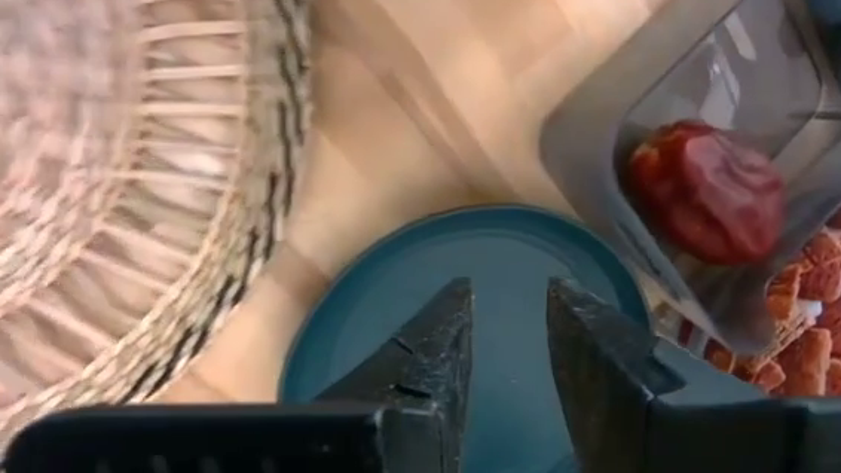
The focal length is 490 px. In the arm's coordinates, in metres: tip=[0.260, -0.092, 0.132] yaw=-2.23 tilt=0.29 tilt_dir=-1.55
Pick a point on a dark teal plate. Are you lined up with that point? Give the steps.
Dark teal plate: pixel (507, 246)
Going straight down, the gripper lands at: (427, 206)
Offset right in the image ≈ 0.040 m
Offset up in the image ≈ -0.021 m
Image right, in the arm's axes = (cos(yaw), sin(yaw)) = (cos(-2.23), sin(-2.23)) = (-0.612, -0.790)
Image up, in the arm's axes = (-sin(yaw), cos(yaw)) = (0.790, -0.612)
Move = offset right · image right + offset up · image up = 0.040 · (-0.612, -0.790) + (-0.021) · (0.790, -0.612) = (-0.041, -0.019) m
Target = tip + move = (0.260, -0.092) + (-0.041, -0.019) = (0.219, -0.111) m
Length of the move = √((-0.041)² + (-0.019)²) = 0.045 m
Lined up (within 0.02 m)? 0.045 ≥ 0.02, so no
